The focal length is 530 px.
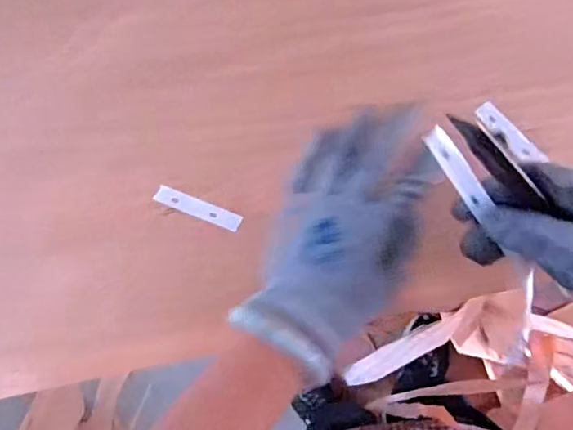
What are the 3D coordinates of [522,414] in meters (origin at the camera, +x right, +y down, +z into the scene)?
(0.471, 0.398, 1.068)

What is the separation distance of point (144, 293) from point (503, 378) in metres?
0.924

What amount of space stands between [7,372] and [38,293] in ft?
0.222

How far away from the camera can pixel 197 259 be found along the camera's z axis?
40.0 centimetres

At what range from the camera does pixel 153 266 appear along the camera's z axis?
0.403 meters

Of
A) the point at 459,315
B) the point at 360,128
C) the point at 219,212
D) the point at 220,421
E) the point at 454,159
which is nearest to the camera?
the point at 220,421

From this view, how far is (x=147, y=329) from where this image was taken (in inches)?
15.67

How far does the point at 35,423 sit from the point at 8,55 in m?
1.008

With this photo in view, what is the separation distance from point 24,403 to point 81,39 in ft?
3.651

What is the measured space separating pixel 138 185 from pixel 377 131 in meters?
0.187

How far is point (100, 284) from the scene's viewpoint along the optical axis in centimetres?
40.9

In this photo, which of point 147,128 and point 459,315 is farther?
point 459,315

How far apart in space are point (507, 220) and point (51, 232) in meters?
0.335

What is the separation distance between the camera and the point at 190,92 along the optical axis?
424 millimetres

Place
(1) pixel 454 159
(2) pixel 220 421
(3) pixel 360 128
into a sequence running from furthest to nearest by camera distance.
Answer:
(3) pixel 360 128, (1) pixel 454 159, (2) pixel 220 421

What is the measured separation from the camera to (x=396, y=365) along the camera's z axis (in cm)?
109.7

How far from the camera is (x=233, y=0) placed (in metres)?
0.426

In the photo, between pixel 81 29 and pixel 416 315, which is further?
pixel 416 315

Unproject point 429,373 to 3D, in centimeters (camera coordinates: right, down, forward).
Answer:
(29.5, 32.7, 109.7)

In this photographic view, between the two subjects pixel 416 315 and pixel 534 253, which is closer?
pixel 534 253

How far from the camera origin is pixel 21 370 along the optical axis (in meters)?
0.409

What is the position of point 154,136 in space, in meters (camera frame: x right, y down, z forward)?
(-0.106, -0.063, 0.420)

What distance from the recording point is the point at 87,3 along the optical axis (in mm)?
438
